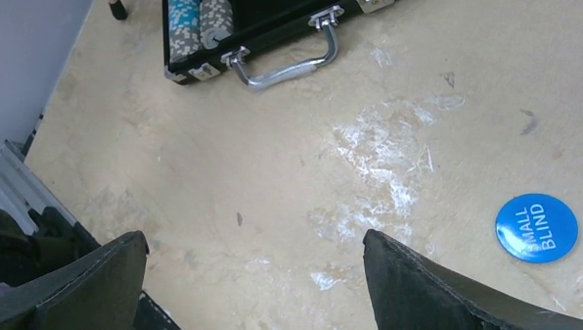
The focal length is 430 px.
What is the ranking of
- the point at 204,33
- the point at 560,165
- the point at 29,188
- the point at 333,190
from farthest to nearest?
the point at 29,188 → the point at 204,33 → the point at 333,190 → the point at 560,165

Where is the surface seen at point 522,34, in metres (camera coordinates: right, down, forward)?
(0.180, -0.101, 0.353)

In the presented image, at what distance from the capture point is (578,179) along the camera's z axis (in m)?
0.315

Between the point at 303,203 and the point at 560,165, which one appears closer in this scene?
the point at 560,165

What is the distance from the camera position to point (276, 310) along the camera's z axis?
0.402 m

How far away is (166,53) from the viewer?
49.7cm

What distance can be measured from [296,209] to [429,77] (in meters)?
0.167

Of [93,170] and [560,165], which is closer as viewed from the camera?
[560,165]

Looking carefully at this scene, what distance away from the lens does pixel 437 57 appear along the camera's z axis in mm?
381

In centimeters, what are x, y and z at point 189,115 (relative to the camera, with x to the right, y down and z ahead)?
(-12.4, -6.0, 50.8)

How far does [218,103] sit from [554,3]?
0.322 m

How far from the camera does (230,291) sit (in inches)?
16.97

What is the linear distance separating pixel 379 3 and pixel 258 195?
212 millimetres

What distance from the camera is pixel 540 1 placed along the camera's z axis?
352 millimetres

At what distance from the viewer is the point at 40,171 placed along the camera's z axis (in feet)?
2.107

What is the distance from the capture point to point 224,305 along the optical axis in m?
0.431

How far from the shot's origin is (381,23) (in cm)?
41.2

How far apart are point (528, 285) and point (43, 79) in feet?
2.473

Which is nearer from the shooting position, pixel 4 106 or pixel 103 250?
pixel 103 250

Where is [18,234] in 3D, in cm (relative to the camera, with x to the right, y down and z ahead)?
(-31.3, 7.9, 45.5)

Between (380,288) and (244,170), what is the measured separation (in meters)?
0.334

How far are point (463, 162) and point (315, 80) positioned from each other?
16.2 cm

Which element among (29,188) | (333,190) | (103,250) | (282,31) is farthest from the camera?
(29,188)
